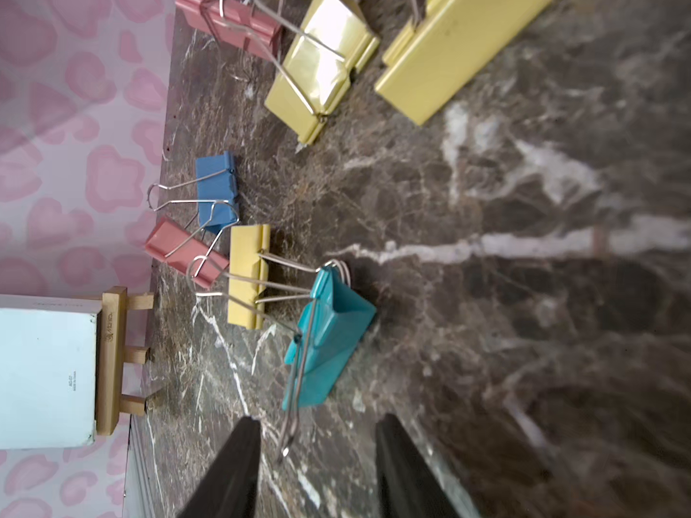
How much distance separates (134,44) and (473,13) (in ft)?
1.687

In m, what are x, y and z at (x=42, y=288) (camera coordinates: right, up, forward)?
(-0.433, -0.039, 0.420)

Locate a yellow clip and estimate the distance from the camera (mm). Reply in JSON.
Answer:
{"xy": [248, 270], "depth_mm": 163}

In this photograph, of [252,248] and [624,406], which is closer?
[624,406]

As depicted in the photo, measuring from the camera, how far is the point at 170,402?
342mm

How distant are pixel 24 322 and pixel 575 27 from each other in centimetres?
50.9

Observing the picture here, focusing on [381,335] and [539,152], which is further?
[381,335]

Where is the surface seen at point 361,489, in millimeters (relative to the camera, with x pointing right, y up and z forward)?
(5, -79, 123)

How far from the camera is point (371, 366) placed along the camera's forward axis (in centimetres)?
12.1

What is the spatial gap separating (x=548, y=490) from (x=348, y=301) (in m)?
0.066

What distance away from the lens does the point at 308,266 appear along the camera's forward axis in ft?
0.492

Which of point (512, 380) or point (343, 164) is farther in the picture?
point (343, 164)

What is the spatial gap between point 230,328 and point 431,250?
0.552 ft

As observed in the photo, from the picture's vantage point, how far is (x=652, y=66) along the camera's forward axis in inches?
2.70

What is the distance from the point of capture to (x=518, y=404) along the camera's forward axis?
0.085 metres

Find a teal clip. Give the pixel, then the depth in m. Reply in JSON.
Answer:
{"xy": [329, 350], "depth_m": 0.118}

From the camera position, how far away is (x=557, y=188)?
8.0 cm

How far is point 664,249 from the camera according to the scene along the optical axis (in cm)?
6.7

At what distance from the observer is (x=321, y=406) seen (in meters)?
0.142
